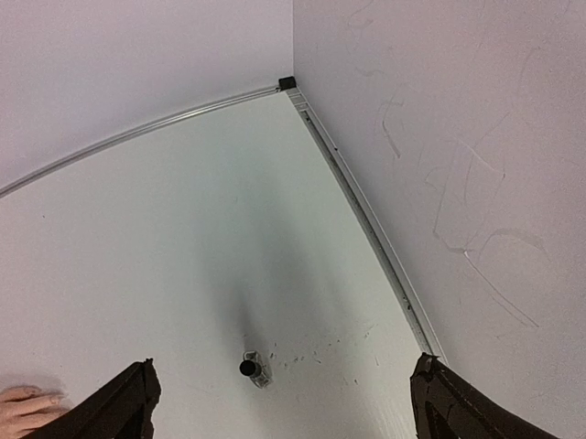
Question: Work out how far the point at x=284, y=288 is from the camera's viewpoint.
Answer: 35.7 centimetres.

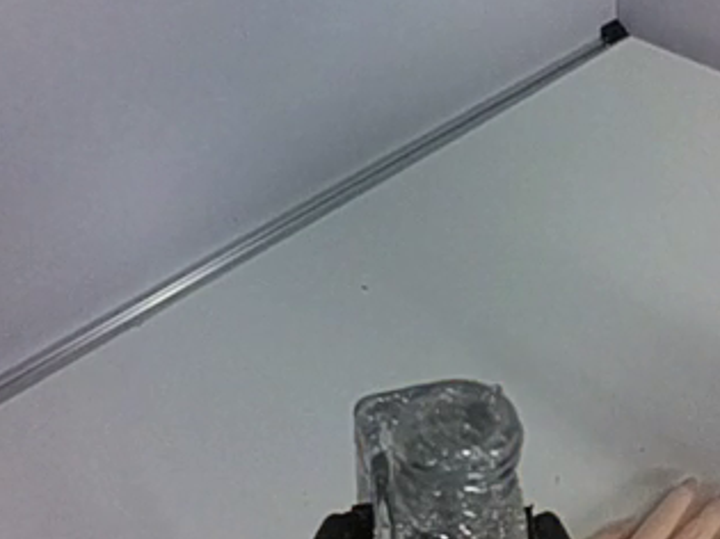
Question: Work out how far the point at x=360, y=197 is from the camera's viewpoint.
Answer: 71.3 centimetres.

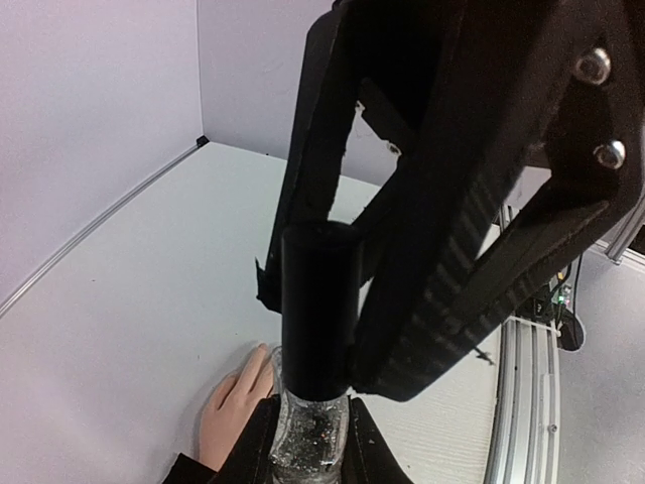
Question: Work out how far the point at x=414, y=416 is from the camera's viewpoint.
Answer: 35.1 centimetres.

